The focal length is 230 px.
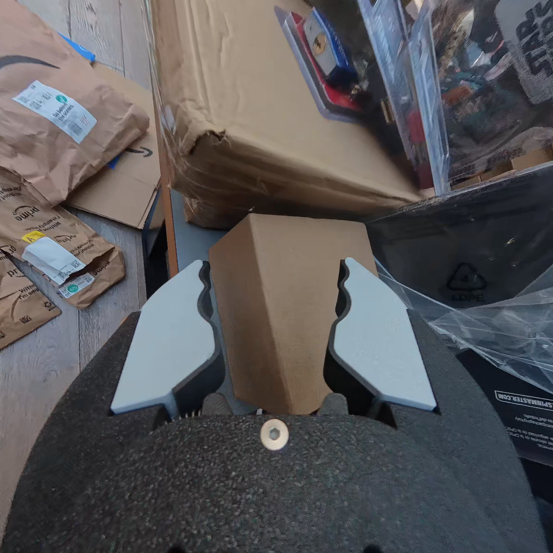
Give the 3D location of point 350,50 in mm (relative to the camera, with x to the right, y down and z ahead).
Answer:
(58, -177, 182)

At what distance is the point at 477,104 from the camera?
0.291 meters

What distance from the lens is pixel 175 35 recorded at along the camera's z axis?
4.48 inches

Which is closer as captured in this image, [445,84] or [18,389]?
[445,84]

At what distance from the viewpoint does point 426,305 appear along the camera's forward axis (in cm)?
21.2

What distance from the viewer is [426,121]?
18.9cm

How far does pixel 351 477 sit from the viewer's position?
0.043 metres

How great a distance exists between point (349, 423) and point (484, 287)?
0.200 meters

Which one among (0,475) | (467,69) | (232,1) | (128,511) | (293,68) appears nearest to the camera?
(128,511)

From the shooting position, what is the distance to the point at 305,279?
0.172 metres

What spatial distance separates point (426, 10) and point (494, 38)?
0.137 meters

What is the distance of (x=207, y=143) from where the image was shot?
10.7 centimetres

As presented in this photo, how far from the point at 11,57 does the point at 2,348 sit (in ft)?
2.493

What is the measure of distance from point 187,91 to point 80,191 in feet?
2.969

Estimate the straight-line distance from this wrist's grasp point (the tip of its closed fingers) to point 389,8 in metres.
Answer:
0.198

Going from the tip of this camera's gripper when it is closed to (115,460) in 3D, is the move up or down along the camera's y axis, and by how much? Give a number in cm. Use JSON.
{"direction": "down", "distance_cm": 4.8}

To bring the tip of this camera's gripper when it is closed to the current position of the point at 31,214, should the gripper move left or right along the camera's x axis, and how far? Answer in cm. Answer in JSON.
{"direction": "left", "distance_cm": 69.3}

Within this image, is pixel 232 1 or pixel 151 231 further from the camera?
pixel 151 231

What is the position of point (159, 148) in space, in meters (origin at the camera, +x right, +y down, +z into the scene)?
(-0.110, -0.121, 0.219)

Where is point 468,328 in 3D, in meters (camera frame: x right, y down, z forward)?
(0.162, 0.044, 0.195)

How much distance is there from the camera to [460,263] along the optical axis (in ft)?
0.630

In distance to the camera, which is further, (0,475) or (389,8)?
(0,475)

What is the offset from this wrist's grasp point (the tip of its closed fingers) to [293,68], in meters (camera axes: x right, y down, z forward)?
(0.012, -0.134, 0.016)

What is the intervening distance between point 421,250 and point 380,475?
0.699 ft

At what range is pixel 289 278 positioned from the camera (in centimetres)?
16.4

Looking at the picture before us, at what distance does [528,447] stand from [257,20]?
36.6 centimetres

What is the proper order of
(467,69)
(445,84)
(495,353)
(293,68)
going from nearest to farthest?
(293,68) < (495,353) < (467,69) < (445,84)
